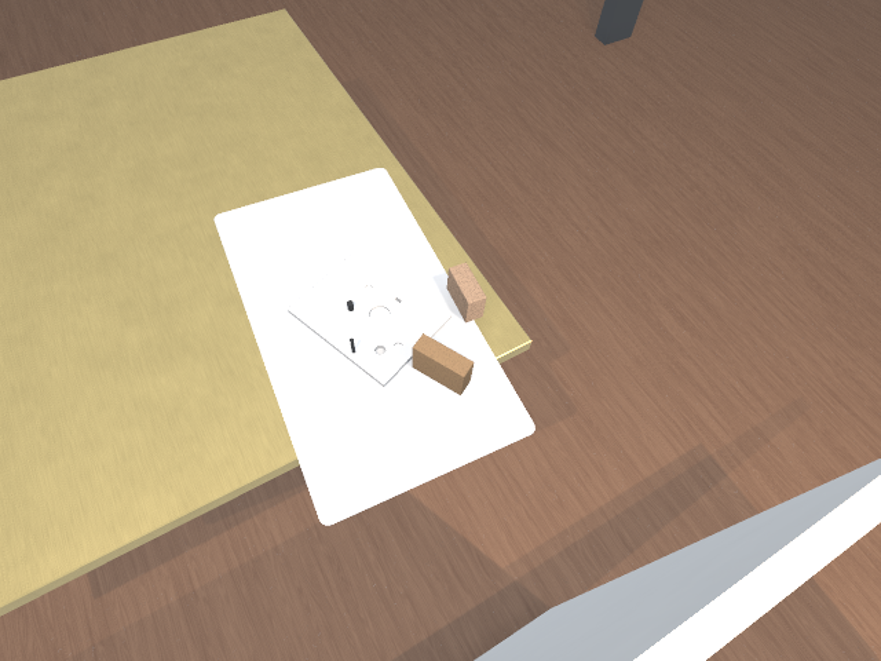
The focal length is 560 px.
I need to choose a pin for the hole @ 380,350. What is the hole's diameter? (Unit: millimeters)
17 mm
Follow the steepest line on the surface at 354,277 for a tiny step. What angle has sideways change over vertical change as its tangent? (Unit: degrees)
90°
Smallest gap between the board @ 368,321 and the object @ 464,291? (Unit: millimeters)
17 mm
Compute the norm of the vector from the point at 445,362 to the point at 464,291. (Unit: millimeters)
129 mm
